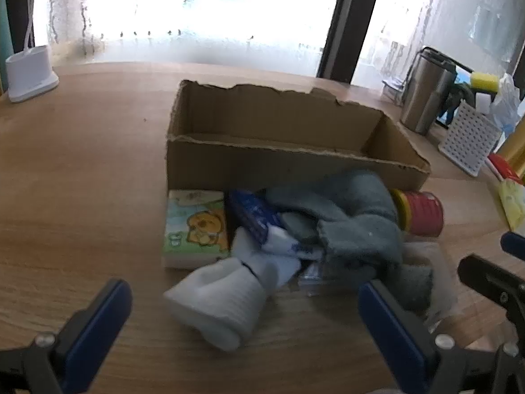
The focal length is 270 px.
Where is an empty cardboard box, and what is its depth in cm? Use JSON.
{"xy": [289, 149], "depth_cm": 20.3}
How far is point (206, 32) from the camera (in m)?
0.531
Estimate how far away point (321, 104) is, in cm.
30.4
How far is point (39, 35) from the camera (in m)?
0.433
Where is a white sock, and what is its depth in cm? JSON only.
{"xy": [226, 301], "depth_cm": 15.5}
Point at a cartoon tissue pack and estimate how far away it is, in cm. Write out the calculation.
Location: (195, 230)
Edge pixels: (164, 230), (226, 230)
Span in pixels = 226 − 164 = 62 px
Actual span ≈ 4.5 cm
Depth = focal length × actual span ÷ span in pixels = 270 × 4.5 ÷ 62 = 19.6 cm
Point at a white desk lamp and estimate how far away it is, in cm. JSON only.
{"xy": [30, 73], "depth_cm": 33.8}
